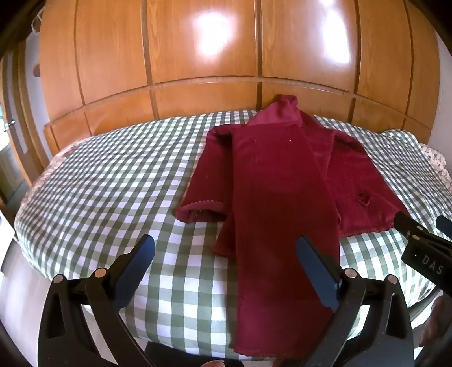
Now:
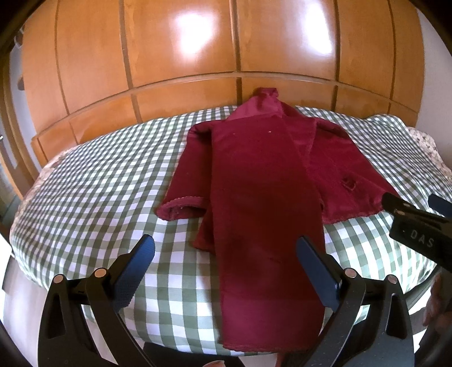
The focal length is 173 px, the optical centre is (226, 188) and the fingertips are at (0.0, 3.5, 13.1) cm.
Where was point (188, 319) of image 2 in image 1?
[201, 322]
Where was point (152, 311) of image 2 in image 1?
[165, 313]
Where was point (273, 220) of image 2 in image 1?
[293, 230]
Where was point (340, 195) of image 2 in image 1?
[354, 210]
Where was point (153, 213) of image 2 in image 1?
[171, 213]
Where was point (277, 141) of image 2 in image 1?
[297, 151]
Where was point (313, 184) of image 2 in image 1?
[331, 198]
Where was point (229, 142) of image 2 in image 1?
[250, 148]
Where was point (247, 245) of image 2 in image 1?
[268, 254]
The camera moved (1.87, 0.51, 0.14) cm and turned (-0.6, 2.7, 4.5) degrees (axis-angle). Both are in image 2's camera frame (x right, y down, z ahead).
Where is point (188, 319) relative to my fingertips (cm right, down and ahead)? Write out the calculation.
Match in image 1: (201, 322)
Lens distortion: too large to triangulate
Depth by eye ≈ 14.0 cm
Right of the camera ≈ -4.0 cm
Down from the camera ≈ 13.7 cm
From the fingertips = (right, down, depth) - fingertips = (-4.0, 13.7, 14.0) - (0.0, 3.5, 13.1) = (-4.0, 10.2, 0.9) cm
Between the fingers? no
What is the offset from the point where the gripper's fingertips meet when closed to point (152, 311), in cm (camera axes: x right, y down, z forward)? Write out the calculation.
Match in image 1: (165, 313)
Lens distortion: too large to triangulate
Depth by eye ≈ 14.3 cm
Right of the camera ≈ -8.2 cm
Down from the camera ≈ 13.7 cm
From the fingertips = (right, down, depth) - fingertips = (-8.2, 13.7, 14.3) - (0.0, 3.5, 13.1) = (-8.2, 10.2, 1.2) cm
Between the fingers? no
